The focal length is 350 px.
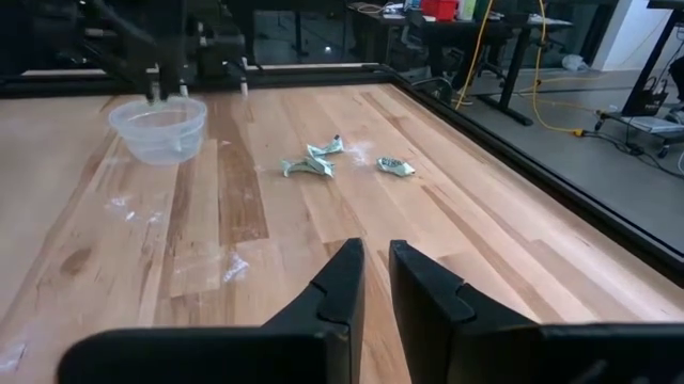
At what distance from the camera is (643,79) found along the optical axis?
2819 mm

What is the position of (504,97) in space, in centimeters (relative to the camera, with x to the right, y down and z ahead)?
(143.6, -87.4, 312.4)

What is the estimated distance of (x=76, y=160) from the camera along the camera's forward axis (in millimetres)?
410

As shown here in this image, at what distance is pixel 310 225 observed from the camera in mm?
332

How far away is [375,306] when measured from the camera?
256mm

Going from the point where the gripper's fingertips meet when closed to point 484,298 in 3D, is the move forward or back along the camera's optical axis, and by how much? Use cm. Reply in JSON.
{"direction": "back", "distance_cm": 4.2}

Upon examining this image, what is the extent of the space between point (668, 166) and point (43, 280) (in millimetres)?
3264

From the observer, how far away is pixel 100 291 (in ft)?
0.831

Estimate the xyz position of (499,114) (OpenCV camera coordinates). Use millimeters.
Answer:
(1364, -707, 3073)

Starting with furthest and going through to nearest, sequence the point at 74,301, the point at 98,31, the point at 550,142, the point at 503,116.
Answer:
the point at 503,116 > the point at 550,142 > the point at 98,31 > the point at 74,301

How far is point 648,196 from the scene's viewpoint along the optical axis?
2.026 meters

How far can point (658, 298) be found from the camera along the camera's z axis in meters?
0.275

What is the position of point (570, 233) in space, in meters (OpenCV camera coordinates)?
(0.222, 0.039, 0.342)

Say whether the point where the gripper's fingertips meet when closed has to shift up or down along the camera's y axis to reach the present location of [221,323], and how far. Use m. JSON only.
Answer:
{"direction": "down", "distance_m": 0.071}

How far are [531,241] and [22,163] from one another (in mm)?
561

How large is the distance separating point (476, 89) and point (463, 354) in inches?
152.26

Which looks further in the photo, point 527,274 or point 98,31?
point 98,31

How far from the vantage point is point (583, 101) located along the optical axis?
344.5 centimetres

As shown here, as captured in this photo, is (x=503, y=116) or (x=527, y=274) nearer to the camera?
(x=527, y=274)

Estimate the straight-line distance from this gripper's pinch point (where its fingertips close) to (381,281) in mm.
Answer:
177

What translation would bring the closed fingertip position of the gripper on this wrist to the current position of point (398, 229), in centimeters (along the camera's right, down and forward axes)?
(3.9, 1.6, 22.4)

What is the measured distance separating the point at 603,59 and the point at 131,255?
5.133 m

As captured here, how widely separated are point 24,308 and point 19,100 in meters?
0.506

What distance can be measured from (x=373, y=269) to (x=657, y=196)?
2.524 meters

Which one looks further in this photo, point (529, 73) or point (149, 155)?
point (529, 73)

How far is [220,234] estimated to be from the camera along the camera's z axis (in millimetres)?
315

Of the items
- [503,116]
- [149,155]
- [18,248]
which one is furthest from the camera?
[503,116]
